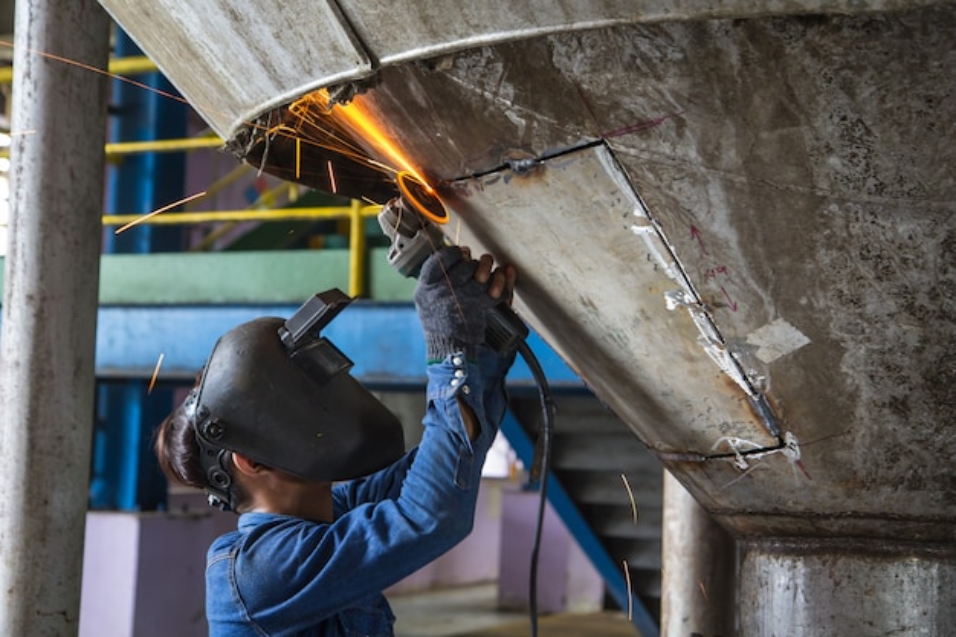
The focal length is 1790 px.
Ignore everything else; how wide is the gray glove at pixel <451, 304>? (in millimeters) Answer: Around 110 mm, I'd say.
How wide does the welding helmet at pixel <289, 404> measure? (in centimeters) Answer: I'd estimate 28.5 cm.
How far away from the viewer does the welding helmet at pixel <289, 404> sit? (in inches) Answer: 95.7 in.
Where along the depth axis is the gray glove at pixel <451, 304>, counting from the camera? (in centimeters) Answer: It's 232.7 cm away.
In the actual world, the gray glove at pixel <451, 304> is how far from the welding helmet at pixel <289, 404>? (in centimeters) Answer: Roughly 27.8 cm in a straight line.
